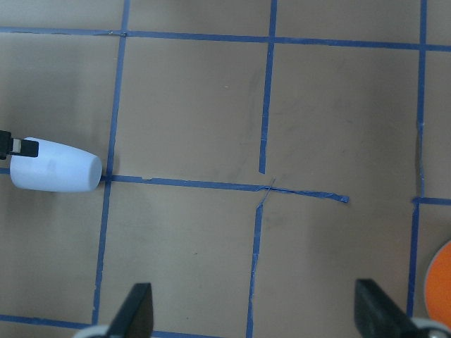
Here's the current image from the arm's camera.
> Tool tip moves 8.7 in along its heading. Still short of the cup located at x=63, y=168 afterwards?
Yes
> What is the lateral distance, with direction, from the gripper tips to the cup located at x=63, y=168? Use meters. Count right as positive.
-0.247
